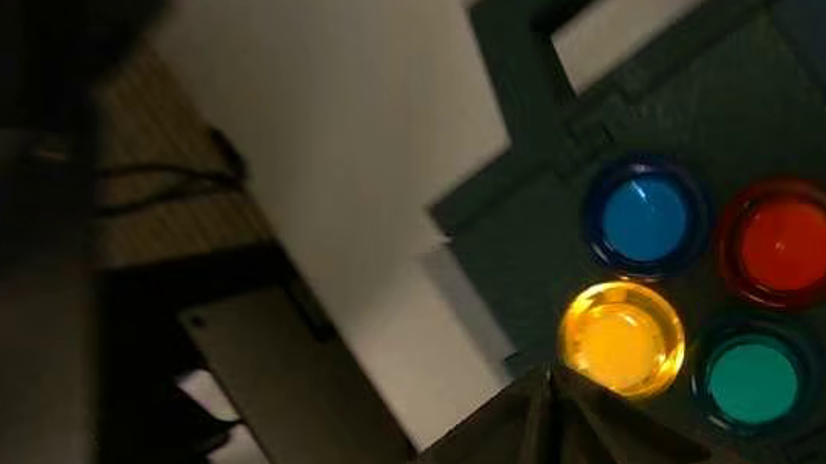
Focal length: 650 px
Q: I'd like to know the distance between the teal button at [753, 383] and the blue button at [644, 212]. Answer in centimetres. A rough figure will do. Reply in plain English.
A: From the teal button at [753, 383] to the blue button at [644, 212] it is 5 cm.
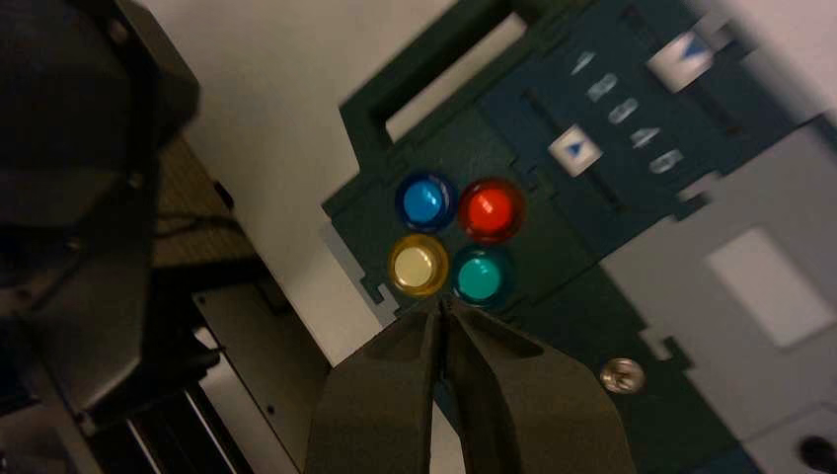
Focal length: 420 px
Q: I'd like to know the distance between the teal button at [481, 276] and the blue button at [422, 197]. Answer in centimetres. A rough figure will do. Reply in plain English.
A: From the teal button at [481, 276] to the blue button at [422, 197] it is 5 cm.
